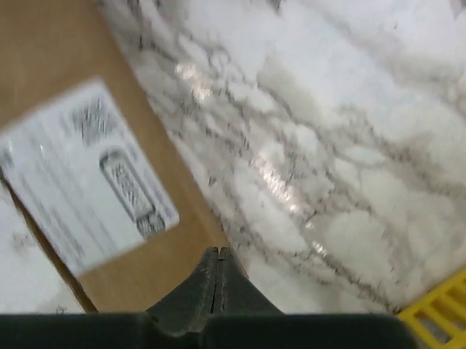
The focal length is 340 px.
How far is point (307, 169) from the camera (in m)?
0.244
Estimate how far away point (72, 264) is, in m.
0.169
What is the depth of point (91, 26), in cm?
15.3
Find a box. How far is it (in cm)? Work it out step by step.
Location: (46, 89)
Edges: (3, 179), (146, 99)
Size in pixels = sqrt((146 - 3)**2 + (179 - 99)**2) = 164 px
Real size ~ 7.7 cm
Depth = focal length * real size / size in pixels = 340 * 7.7 / 164 = 16.0 cm
